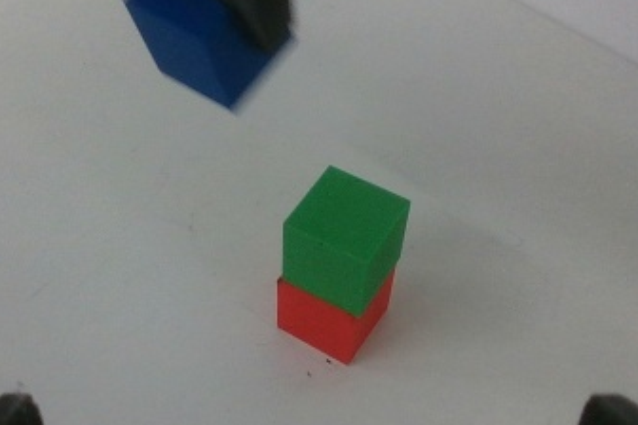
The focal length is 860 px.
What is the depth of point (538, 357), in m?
0.515
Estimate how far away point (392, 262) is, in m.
0.468
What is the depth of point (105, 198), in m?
0.581
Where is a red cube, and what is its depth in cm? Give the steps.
Position in the image: (327, 314)
Edges: (277, 324), (382, 316)
Size in the image = sqrt((382 - 277)^2 + (324 - 316)^2) = 105 px
True size ≈ 6.2 cm
Depth = focal length * true size / size in the image = 860 * 6.2 / 105 = 50.8 cm
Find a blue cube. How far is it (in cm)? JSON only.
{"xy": [206, 31], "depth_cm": 35.8}
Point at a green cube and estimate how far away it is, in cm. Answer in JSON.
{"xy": [346, 232], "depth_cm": 43.8}
